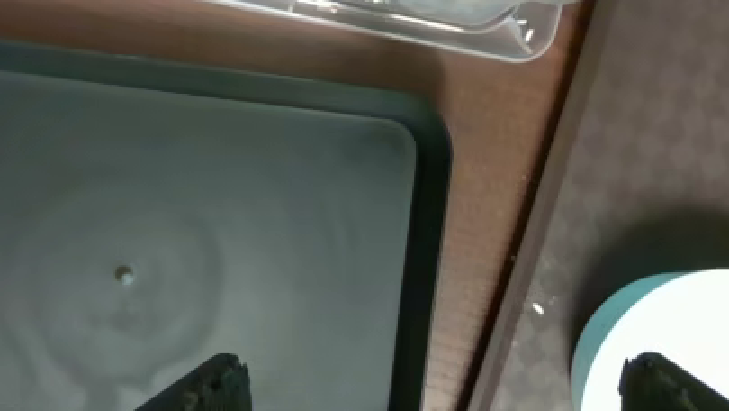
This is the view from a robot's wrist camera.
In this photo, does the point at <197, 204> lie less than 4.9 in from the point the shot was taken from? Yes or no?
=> No.
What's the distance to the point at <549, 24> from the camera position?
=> 10 in.
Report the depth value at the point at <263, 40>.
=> The point at <263, 40> sits about 11 in away.
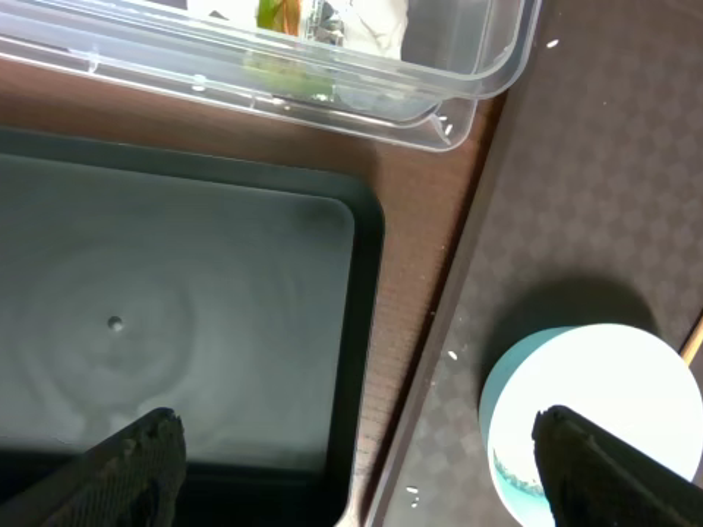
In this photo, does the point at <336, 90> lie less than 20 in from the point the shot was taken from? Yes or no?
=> Yes.
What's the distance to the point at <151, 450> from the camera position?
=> 3 in.
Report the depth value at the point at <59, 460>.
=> The point at <59, 460> sits about 10 in away.
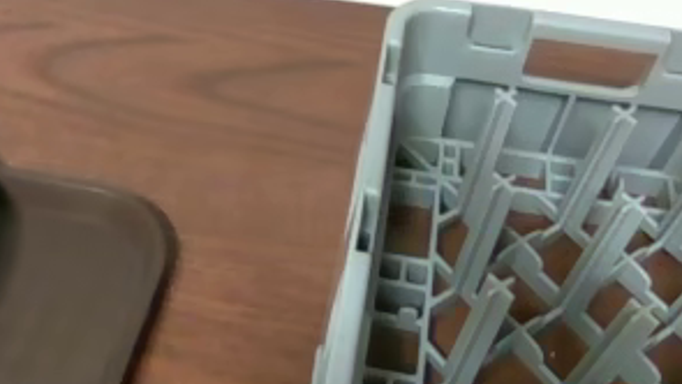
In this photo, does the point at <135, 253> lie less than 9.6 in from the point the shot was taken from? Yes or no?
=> No.
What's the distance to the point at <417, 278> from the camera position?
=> 15 in.
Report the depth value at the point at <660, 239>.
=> The point at <660, 239> sits about 16 in away.
